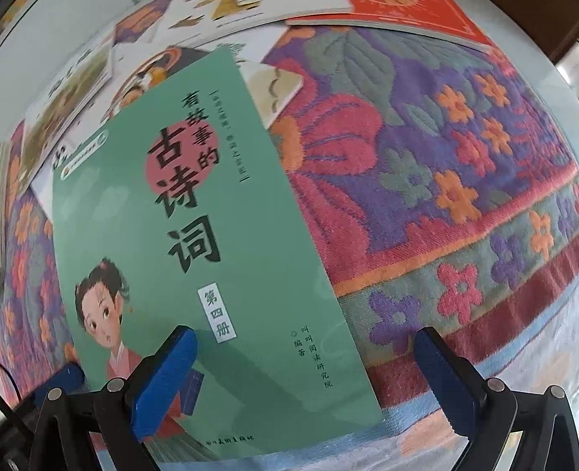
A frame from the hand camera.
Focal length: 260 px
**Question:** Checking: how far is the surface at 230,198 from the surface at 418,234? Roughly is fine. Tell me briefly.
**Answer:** Roughly 3 inches.

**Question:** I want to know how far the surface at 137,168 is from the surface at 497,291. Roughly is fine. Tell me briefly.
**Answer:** Straight line: 8 inches.

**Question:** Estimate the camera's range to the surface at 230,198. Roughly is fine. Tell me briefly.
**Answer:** About 4 inches from the camera.

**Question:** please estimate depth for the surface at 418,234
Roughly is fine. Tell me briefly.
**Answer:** The surface at 418,234 sits about 4 inches away.

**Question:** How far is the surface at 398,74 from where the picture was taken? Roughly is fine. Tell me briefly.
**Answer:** The camera is 5 inches from the surface at 398,74.

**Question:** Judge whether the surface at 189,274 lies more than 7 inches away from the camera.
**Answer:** no

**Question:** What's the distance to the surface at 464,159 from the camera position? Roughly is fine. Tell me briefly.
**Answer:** It's 4 inches away.

